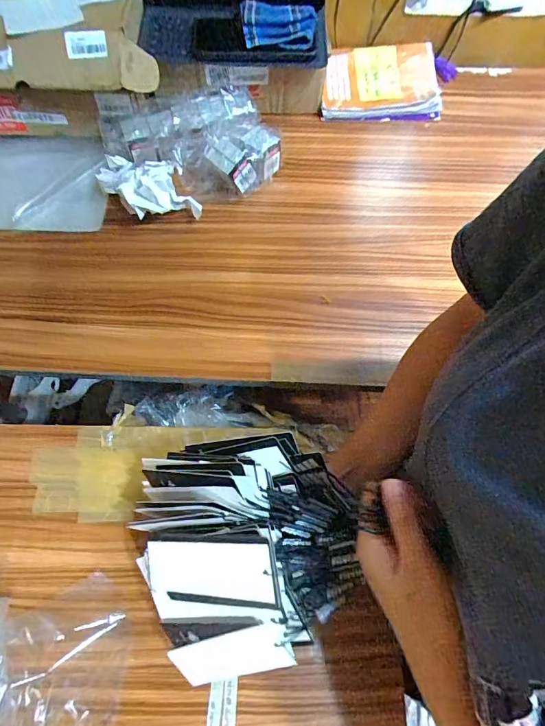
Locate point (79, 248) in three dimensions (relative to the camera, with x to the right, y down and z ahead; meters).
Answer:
(-0.278, -0.166, 0.591)

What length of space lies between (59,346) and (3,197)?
0.311 metres

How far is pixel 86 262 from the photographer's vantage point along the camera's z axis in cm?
57.9

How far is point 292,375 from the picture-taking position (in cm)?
52.2

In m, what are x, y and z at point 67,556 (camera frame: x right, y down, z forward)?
(-0.221, 0.208, 0.441)

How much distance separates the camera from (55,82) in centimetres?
53.1

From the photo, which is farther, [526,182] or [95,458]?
[95,458]

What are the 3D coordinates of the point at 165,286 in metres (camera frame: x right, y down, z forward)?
(-0.149, -0.107, 0.570)

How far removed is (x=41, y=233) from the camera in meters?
0.593

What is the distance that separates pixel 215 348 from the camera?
53.6cm

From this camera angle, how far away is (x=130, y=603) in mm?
425

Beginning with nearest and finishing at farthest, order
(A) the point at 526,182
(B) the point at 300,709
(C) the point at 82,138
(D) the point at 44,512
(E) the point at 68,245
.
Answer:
(A) the point at 526,182, (B) the point at 300,709, (D) the point at 44,512, (E) the point at 68,245, (C) the point at 82,138

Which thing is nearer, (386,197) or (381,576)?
(381,576)

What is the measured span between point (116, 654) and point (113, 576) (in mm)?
71

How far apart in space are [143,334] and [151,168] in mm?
237

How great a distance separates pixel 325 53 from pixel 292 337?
42.3 cm

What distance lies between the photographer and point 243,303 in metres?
0.562

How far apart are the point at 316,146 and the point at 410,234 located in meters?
0.221

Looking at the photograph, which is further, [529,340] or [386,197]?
[386,197]

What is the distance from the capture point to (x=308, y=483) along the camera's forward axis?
1.223ft

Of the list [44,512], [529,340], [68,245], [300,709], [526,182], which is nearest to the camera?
[529,340]

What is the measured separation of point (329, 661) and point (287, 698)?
52mm

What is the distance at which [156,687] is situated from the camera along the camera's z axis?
40.0 cm
